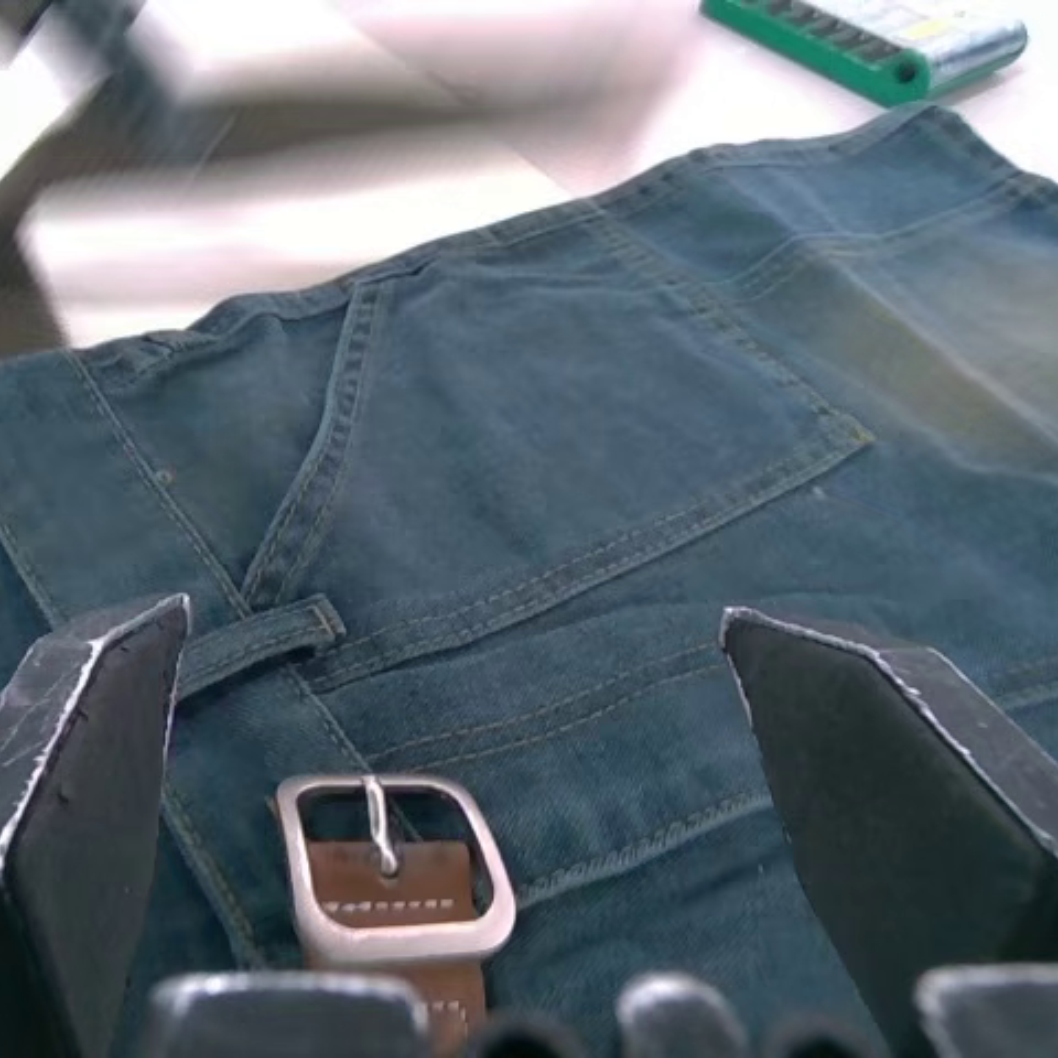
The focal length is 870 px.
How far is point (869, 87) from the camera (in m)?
0.424
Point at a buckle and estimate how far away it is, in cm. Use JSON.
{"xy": [441, 942], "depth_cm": 14.7}
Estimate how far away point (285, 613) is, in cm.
20.5
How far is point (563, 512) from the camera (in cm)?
24.4
